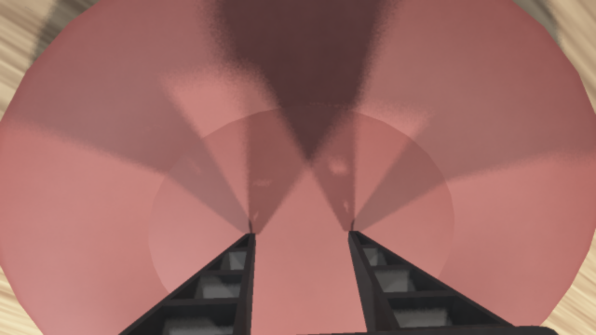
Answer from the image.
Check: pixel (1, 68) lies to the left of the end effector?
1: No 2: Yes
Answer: 2
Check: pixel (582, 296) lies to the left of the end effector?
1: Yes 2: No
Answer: 2
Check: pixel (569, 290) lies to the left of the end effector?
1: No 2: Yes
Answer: 1
